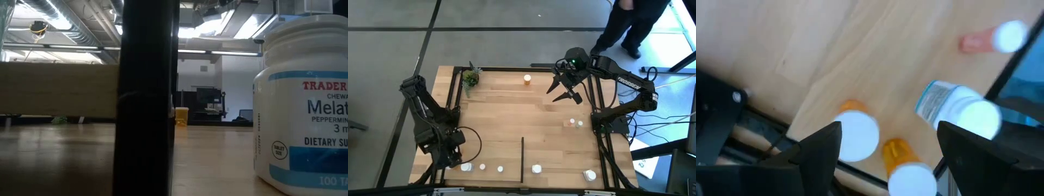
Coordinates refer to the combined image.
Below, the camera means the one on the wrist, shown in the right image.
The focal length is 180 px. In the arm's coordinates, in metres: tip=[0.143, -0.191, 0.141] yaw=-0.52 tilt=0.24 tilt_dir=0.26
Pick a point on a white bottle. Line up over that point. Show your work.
White bottle: at (957, 109)
Spot straight below the gripper: (865, 99)
Gap right in the picture ~ 0.071 m
Gap up in the picture ~ 0.003 m
Picture right, in the arm's axes = (cos(yaw), sin(yaw)) = (cos(-0.52), sin(-0.52)) = (0.868, -0.497)
Picture up, in the arm's axes = (-sin(yaw), cos(yaw)) = (0.497, 0.868)
Move = gap right * picture right + gap up * picture up = 0.071 * (0.868, -0.497) + 0.003 * (0.497, 0.868) = (0.063, -0.033) m
New position = tip + move = (0.143, -0.191) + (0.063, -0.033) = (0.206, -0.224) m
Distance to move = sqrt(0.063**2 + (-0.033)**2) = 0.071 m
Already lined up (within 0.02 m)? 0.071 >= 0.02, so no
